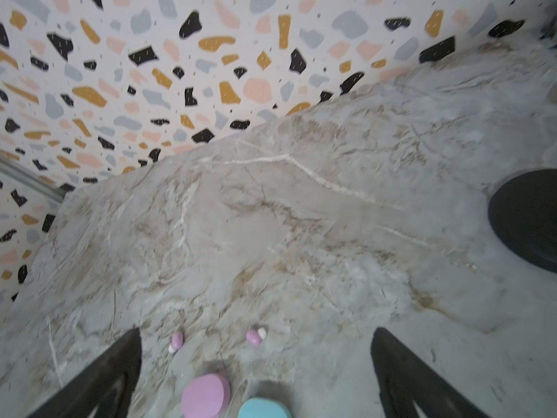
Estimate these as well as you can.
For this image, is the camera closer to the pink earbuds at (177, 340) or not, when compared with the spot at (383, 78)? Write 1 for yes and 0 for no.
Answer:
1
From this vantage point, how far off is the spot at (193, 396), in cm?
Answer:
Around 27.6 cm.
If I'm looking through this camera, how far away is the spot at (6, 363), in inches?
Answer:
Maybe 16.6 in.
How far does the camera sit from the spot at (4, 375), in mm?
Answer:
Depth: 407 mm.
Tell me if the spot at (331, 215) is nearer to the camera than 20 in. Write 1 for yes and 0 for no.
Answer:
1
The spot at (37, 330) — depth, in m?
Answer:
Estimated at 0.436 m.
